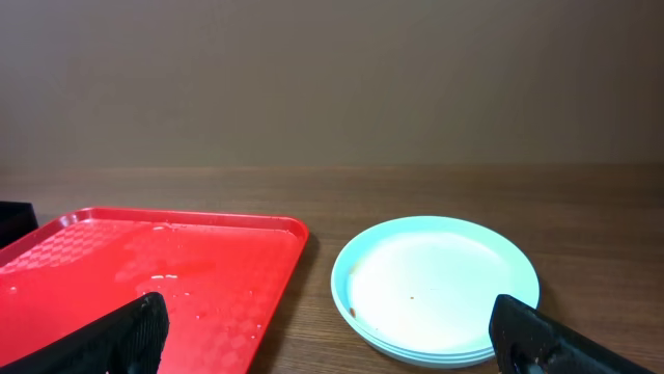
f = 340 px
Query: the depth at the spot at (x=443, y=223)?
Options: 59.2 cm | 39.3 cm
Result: 39.3 cm
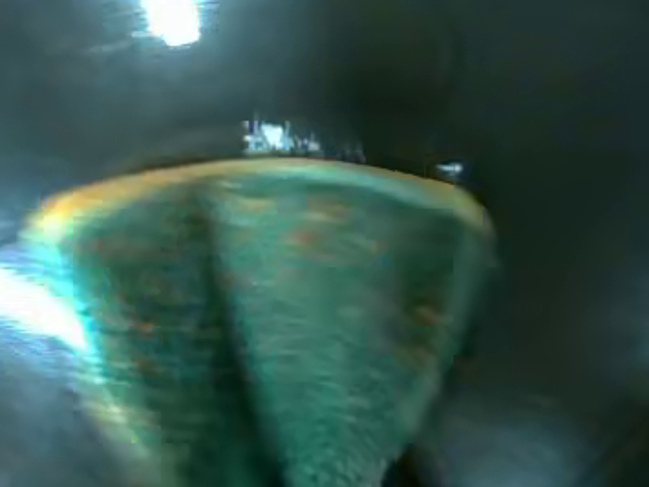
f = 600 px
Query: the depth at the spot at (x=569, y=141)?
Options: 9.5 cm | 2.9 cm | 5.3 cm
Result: 9.5 cm
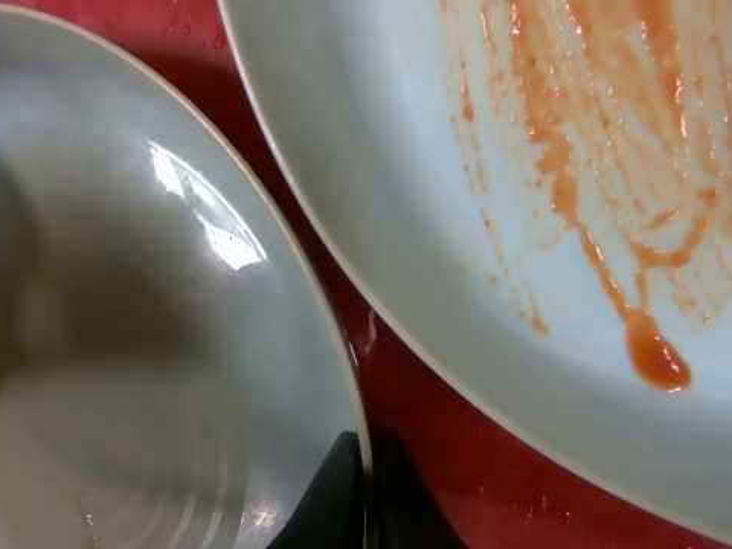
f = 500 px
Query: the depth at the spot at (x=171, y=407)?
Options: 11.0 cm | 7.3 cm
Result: 11.0 cm
